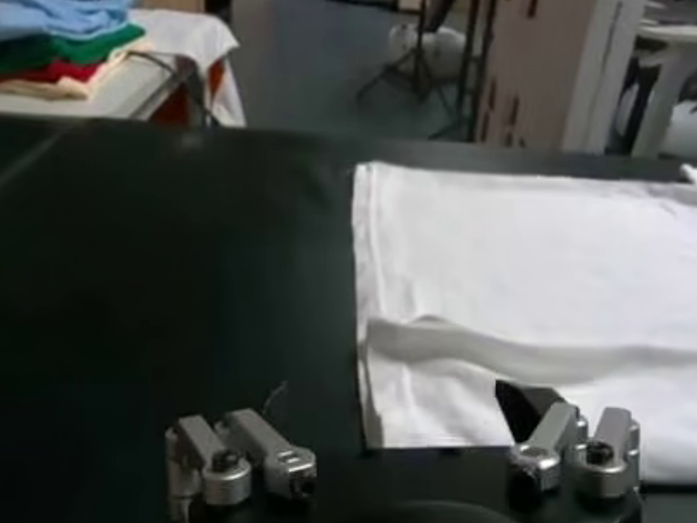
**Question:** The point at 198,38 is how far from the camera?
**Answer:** 93.6 centimetres

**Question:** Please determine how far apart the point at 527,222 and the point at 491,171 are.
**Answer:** 9.9 centimetres

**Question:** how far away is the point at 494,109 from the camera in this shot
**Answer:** 183.2 centimetres

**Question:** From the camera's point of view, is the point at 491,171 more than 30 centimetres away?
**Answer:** yes

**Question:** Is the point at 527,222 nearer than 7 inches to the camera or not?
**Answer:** no

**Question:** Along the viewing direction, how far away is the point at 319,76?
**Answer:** 364.9 centimetres

